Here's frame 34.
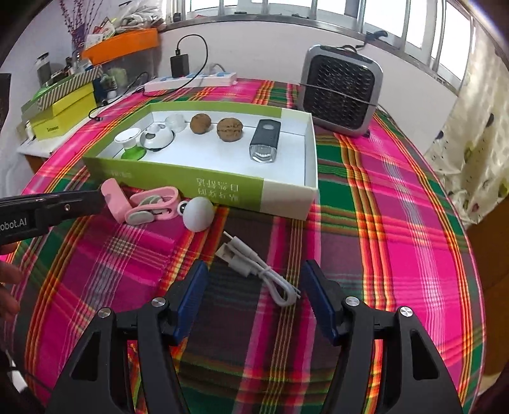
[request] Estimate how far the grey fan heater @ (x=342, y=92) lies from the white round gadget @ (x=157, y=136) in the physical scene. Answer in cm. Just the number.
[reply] 24.7
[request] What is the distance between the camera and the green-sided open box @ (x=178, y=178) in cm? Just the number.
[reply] 14.3
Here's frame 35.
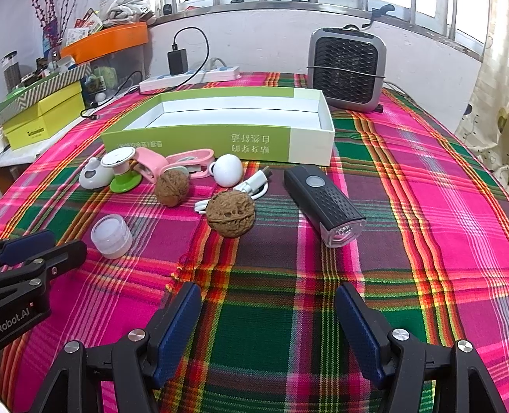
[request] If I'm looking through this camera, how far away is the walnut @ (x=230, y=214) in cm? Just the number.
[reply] 13.8
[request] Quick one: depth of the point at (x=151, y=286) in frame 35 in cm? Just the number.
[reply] 12.4
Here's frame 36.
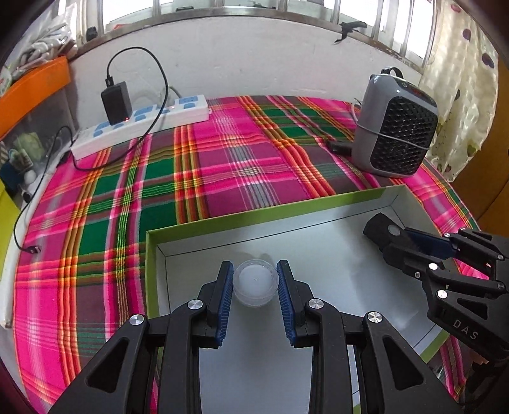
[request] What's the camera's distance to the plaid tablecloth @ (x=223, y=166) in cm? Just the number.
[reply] 20.8
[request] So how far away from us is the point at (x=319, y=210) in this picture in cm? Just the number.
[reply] 14.8
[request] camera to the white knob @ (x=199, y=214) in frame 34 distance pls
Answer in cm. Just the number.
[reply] 12.9
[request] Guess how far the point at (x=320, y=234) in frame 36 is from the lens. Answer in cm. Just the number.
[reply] 15.9
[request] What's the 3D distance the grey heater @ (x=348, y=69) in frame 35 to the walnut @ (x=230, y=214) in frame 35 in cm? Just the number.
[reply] 29.5
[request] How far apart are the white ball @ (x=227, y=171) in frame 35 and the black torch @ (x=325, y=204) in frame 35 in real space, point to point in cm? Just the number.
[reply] 7.7
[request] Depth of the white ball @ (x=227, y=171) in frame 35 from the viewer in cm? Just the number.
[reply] 17.8
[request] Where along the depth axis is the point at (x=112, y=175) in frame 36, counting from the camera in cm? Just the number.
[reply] 19.8
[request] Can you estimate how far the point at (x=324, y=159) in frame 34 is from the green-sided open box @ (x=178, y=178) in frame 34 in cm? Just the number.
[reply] 16.2
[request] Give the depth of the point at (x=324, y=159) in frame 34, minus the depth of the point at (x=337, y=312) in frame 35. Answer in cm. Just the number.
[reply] 11.1
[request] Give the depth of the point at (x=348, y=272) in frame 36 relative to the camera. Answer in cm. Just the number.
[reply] 13.9
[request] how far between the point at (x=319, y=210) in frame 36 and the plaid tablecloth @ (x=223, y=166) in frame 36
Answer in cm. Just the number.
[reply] 11.7
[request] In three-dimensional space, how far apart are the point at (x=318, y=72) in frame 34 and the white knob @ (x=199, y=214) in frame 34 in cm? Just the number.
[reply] 24.6
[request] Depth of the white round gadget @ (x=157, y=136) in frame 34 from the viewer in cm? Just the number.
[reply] 20.1
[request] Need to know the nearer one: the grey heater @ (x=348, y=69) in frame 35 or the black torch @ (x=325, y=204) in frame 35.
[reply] black torch
